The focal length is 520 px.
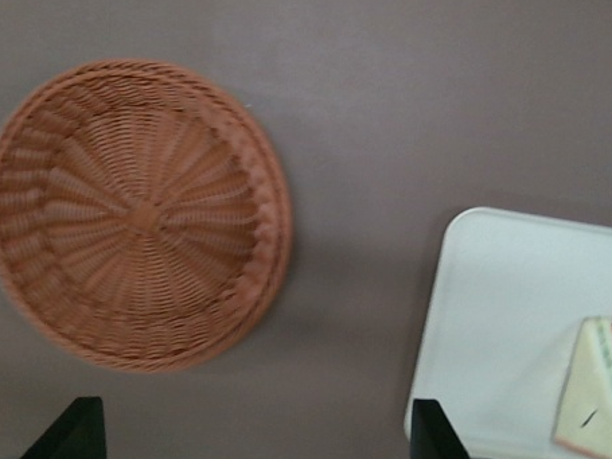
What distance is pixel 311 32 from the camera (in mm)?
501

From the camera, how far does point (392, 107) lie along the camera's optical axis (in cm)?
50.9

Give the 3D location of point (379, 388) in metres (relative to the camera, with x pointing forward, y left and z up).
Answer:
(0.554, -0.079, -0.169)

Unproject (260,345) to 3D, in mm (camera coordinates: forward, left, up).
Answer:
(550, 48, -123)

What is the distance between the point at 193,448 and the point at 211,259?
22.1cm

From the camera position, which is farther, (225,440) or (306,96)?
(225,440)

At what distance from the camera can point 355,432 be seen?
22.16 inches

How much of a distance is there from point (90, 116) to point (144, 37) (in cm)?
9.3

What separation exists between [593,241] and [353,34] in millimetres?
314

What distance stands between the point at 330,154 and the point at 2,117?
1.093 feet

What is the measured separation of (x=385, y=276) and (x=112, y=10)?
0.375 metres

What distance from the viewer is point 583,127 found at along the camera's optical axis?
50.6 centimetres

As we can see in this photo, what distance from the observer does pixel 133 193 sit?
0.517m

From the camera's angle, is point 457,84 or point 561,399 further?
point 561,399

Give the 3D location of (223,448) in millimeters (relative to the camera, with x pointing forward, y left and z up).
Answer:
(571, 91, -242)

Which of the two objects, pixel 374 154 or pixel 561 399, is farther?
pixel 561 399

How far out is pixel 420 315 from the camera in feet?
1.773

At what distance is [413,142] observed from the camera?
0.514 metres

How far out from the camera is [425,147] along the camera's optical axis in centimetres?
51.4

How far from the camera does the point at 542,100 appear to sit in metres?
0.504

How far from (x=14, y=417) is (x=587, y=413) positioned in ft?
2.033
